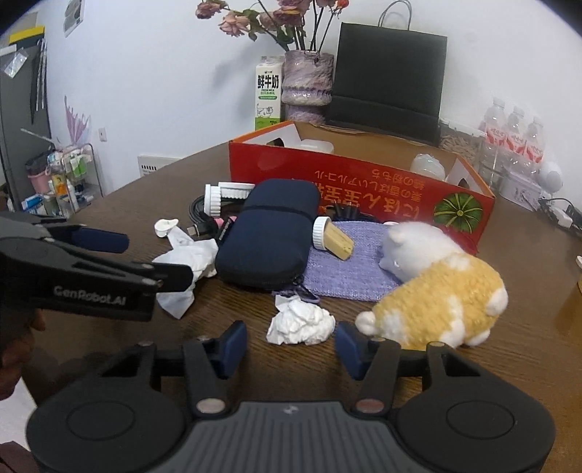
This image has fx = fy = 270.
Question: Guess how far the purple cloth located at x=352, y=261 is from the lens. Roughly is fine.
Answer: 241mm

Question: I need the actual distance from the yellow-white plush toy located at x=437, y=287 to the crumpled paper ball located at x=300, y=324, not the on-screen one. Roughly is fine.
Answer: 87mm

Question: Could you figure out which of the crumpled paper ball located at x=300, y=324 and the yellow-white plush toy located at x=437, y=287 is farther away?
Answer: the crumpled paper ball

Question: Guess how far pixel x=206, y=106 is from the lens. Roughly is fine.
Answer: 838mm

Question: Given pixel x=418, y=200 and pixel x=231, y=450, return the one farther from the camera.
Answer: pixel x=418, y=200

